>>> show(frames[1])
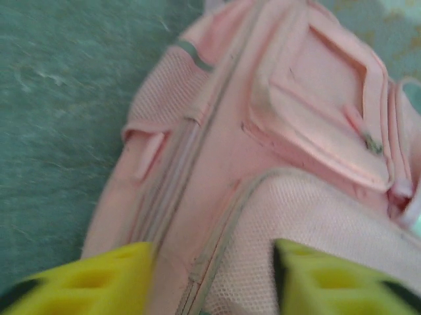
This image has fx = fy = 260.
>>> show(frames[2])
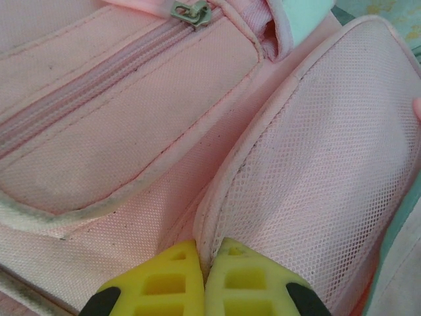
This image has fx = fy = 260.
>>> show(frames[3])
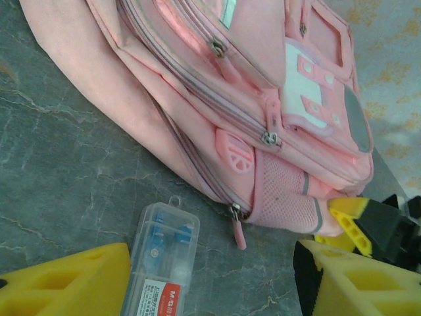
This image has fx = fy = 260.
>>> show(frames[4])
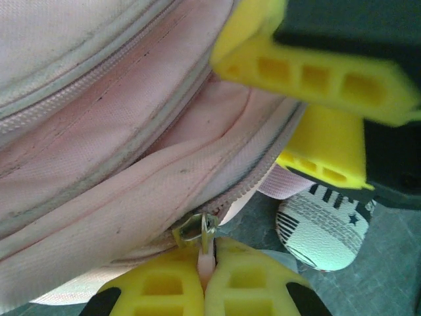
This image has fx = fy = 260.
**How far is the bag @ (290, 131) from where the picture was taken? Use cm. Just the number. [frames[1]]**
14.4

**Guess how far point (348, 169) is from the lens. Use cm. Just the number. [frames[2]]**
11.8

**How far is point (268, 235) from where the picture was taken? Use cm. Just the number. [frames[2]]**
10.0

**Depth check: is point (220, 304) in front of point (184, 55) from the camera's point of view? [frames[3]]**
no

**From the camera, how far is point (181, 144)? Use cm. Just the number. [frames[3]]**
18.5

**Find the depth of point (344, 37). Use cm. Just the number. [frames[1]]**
22.3

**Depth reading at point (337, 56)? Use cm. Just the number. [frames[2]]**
12.6

